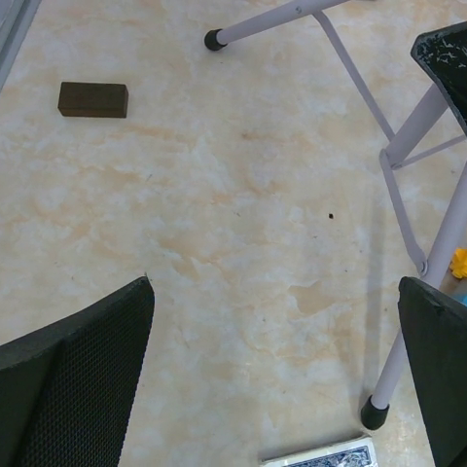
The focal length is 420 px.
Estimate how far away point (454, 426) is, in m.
0.103
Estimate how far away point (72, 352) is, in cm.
9.0
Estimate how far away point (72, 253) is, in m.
0.362
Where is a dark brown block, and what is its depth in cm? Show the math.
Location: (89, 99)
Endpoints: (58, 98), (126, 101)
Apparent size = sqrt((126 - 58)**2 + (101 - 98)**2) = 68 px
Real size ~ 6.3 cm
Distance from the camera = focal length * real size / apparent size = 420 * 6.3 / 68 = 38.9 cm
